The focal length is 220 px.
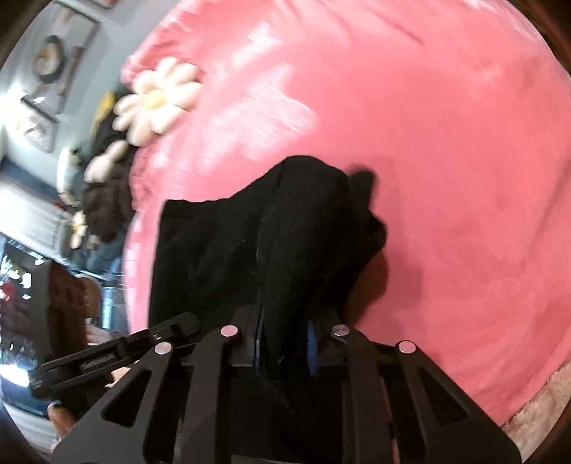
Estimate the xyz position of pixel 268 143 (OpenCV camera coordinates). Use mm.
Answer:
(-21, -119, 282)

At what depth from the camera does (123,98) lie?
82.1cm

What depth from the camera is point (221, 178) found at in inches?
12.43

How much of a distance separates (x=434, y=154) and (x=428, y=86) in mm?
125

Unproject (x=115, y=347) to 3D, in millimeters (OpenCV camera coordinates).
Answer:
(-101, 71, 87)

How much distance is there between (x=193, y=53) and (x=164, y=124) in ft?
1.456

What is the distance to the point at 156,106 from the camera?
82.9 centimetres

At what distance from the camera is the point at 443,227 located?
0.147 m

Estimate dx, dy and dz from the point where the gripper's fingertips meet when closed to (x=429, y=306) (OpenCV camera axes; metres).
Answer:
(0.114, 0.023, 0.008)

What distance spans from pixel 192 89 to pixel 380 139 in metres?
1.007

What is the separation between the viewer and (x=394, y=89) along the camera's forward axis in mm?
213

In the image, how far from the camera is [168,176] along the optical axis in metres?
0.506

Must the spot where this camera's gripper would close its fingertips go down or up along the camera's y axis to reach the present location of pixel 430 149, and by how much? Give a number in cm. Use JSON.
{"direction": "up", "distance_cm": 11.6}

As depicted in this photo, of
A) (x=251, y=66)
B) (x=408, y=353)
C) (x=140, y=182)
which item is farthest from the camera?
(x=140, y=182)

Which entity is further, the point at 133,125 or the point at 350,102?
the point at 133,125

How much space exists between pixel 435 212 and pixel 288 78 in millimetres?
347

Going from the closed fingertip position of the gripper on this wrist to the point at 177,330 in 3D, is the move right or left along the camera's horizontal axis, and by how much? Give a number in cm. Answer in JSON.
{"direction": "left", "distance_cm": 7.9}

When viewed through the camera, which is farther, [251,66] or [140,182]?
[140,182]

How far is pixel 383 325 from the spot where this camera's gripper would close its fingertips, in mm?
92

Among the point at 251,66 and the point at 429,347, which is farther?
the point at 251,66

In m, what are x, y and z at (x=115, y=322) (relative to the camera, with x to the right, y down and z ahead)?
(-1.730, 0.942, 1.604)

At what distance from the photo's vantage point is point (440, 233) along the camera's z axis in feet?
0.481

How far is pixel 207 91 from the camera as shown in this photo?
2.538 ft

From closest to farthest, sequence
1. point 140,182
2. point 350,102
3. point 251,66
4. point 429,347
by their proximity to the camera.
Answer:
point 429,347 < point 350,102 < point 251,66 < point 140,182

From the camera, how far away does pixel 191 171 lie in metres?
0.399

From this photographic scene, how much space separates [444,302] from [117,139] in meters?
1.308

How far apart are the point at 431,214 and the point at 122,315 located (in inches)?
91.11
